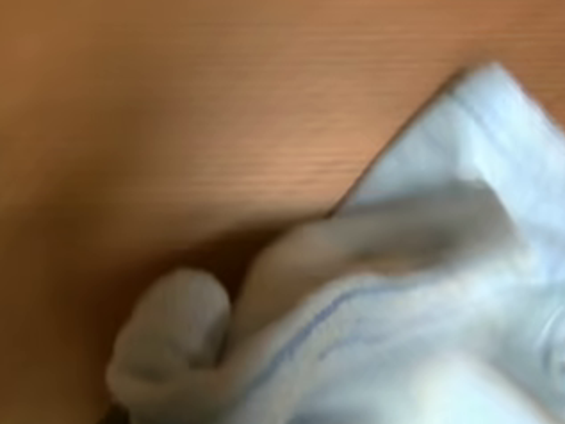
- How far from the camera would you say pixel (x=45, y=31) is?
- 218 mm.
- Checking: how far is pixel (x=291, y=145) from my camera right now?
- 236 mm.
- Find the distance between pixel (x=43, y=369) and pixel (x=492, y=116).
- 206 mm.
